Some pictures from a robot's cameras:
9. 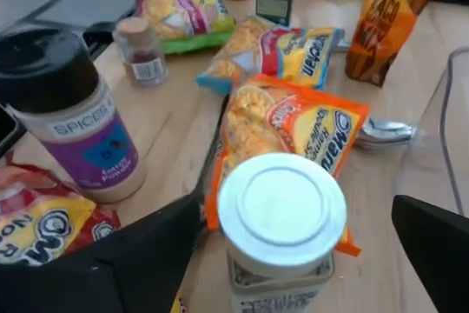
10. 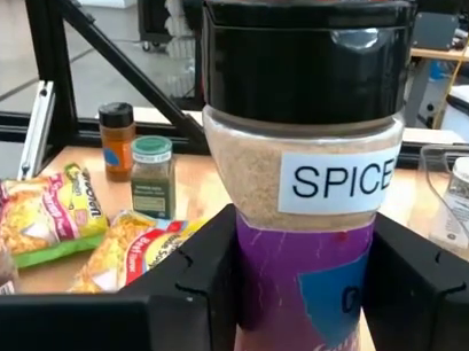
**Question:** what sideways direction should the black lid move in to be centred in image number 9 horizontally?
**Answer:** right

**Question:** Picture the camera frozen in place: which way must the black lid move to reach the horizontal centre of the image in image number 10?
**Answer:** left

